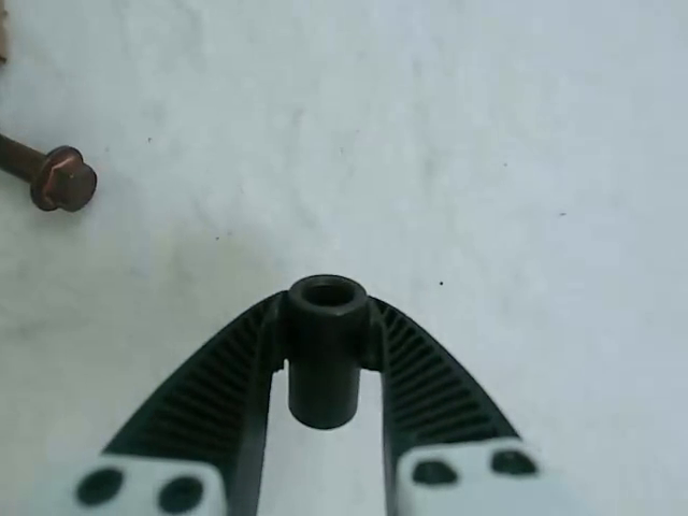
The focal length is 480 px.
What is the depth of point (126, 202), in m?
0.164
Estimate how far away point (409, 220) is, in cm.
17.4
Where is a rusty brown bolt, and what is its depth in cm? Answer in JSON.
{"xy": [62, 183], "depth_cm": 15.5}
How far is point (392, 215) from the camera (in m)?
0.174
